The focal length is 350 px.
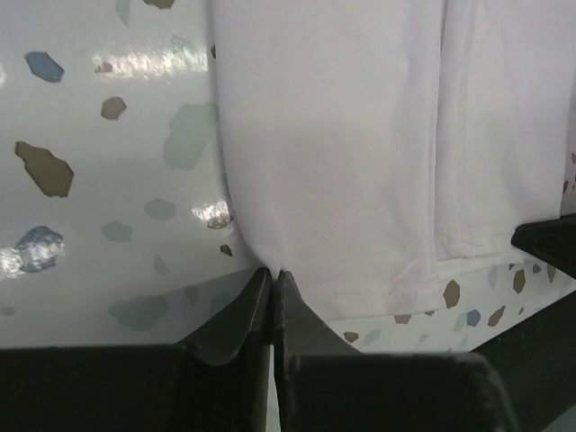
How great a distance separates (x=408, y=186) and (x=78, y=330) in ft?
0.492

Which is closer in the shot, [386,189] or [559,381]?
[386,189]

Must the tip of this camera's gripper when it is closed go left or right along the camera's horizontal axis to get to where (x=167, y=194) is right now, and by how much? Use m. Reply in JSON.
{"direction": "left", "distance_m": 0.037}

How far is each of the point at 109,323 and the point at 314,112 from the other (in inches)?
4.47

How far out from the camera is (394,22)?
0.505ft

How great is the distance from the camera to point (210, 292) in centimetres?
14.2

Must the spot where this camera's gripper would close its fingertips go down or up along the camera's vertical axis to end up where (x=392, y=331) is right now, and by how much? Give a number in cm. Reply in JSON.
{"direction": "down", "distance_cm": 3.9}

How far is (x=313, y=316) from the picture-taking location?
9.3 centimetres

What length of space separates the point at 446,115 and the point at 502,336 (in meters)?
0.170

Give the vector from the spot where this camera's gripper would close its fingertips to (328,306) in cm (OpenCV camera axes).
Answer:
(2.5, 1.7, 1.8)

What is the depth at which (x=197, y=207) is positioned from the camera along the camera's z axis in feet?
0.435

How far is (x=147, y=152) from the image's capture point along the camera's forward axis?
121 mm

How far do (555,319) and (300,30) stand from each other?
0.294 metres

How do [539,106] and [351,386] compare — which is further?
[539,106]

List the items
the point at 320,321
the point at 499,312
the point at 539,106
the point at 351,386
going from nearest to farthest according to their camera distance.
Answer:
the point at 351,386, the point at 320,321, the point at 539,106, the point at 499,312

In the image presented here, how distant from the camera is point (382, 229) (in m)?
0.169

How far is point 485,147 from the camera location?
197 mm

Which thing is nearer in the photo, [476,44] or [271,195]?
[271,195]

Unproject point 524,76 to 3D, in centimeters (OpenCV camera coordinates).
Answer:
(13.3, -8.2, 20.0)

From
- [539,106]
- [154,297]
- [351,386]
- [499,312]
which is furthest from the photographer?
[499,312]

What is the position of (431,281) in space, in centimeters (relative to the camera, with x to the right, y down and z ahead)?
(7.3, 3.3, 18.6)

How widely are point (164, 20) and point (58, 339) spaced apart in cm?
11.4

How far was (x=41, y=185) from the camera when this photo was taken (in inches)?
4.28

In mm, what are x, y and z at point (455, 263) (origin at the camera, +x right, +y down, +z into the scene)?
(96, 26, 206)

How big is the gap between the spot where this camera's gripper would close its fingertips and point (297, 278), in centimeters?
1.4

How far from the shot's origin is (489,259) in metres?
0.221
